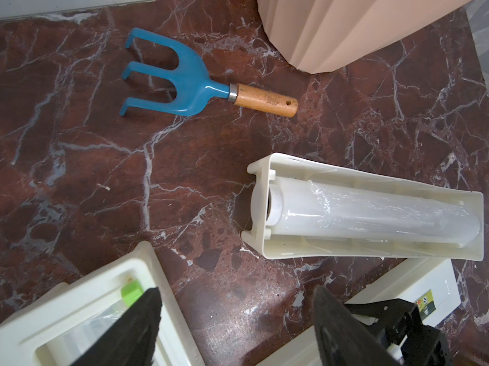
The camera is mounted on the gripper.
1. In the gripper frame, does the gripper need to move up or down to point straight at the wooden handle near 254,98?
Go up.
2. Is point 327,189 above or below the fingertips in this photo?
In the photo, point 327,189 is above the fingertips.
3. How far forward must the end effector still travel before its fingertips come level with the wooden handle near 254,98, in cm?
18.3cm or so.
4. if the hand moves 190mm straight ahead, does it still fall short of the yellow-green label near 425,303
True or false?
false
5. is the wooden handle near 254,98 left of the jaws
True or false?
false
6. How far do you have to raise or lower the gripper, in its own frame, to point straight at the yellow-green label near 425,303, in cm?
Shift 18.1cm down.
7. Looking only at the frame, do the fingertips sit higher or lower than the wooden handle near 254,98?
The fingertips are lower in the frame.
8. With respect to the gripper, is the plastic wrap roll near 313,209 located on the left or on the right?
Looks like right.
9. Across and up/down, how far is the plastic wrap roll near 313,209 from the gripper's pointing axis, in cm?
Move 7.5cm right and 2.5cm down.
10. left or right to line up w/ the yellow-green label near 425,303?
Pretty sure it's right.
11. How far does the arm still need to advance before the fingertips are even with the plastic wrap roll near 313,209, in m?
Around 0.105m to go.
